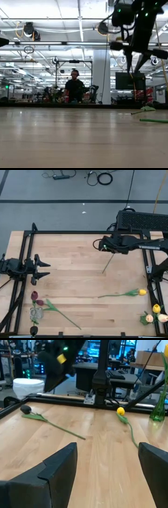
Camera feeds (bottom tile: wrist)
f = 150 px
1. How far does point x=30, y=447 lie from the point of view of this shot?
435 mm
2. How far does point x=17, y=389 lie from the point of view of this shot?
2475 mm
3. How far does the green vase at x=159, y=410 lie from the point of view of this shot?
665 mm
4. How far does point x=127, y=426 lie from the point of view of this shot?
600 mm
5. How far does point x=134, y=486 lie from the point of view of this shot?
323 mm
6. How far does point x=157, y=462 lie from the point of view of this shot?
79 mm
